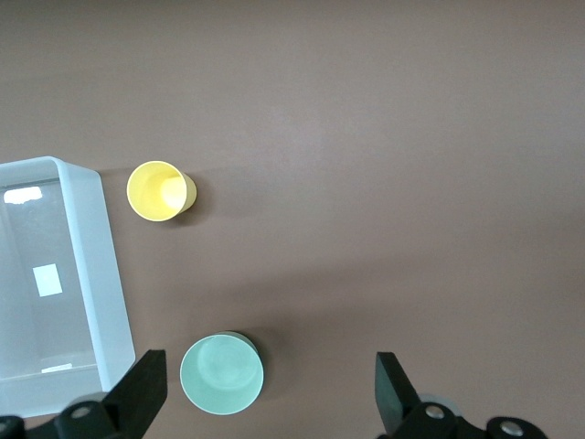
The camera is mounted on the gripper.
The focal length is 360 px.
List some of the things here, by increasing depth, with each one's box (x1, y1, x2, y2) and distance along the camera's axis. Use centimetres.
yellow cup: [127, 161, 197, 221]; 50.4 cm
clear plastic bin: [0, 157, 135, 417]; 53.7 cm
mint green cup: [180, 331, 263, 415]; 54.0 cm

